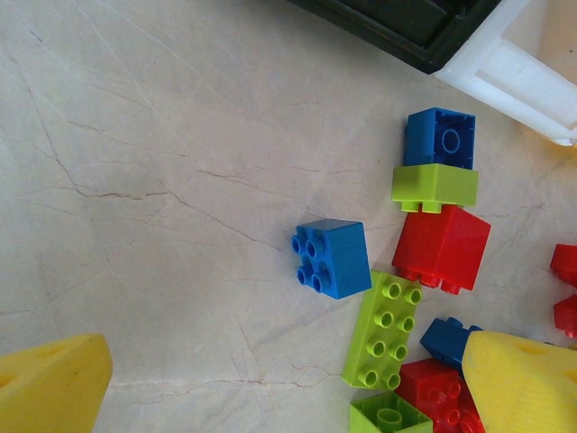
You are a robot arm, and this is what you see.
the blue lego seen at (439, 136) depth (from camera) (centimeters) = 19.0
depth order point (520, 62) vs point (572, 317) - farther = point (572, 317)
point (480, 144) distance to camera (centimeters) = 23.3
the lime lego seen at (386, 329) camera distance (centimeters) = 19.4
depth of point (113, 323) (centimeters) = 14.9
